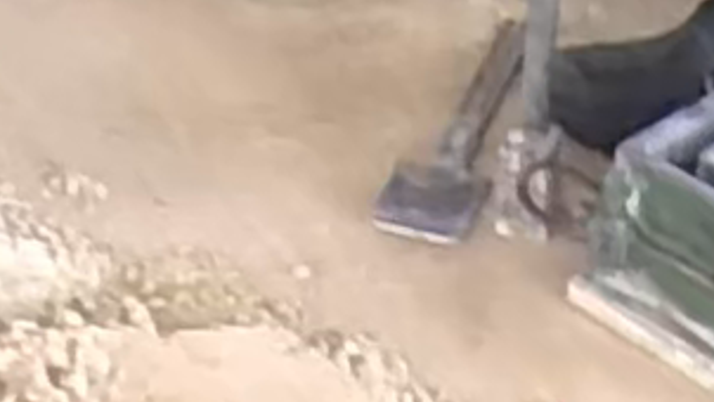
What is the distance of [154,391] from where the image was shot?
100.3 cm

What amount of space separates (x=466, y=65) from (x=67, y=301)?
43.5cm

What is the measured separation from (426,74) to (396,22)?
0.287 ft

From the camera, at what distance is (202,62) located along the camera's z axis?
56.18 inches

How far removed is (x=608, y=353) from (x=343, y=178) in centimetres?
30.0

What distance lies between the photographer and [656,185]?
1.047 meters

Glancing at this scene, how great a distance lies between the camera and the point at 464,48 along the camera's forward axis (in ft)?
4.579

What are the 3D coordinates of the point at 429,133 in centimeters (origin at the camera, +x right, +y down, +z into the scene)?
(5.9, -5.5, 130.5)

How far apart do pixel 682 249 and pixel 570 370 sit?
0.110 m

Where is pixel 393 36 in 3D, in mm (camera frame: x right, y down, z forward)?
(33, -145, 1427)

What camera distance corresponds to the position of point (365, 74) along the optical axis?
1393mm

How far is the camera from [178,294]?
1138 millimetres

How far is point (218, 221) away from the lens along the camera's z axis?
4.039 feet

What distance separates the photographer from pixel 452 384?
1.064 m

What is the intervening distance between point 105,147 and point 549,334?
433mm

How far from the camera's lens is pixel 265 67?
141.9cm

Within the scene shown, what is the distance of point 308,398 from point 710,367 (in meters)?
0.269

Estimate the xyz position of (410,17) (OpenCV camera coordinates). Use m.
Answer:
(0.048, -0.164, 1.445)
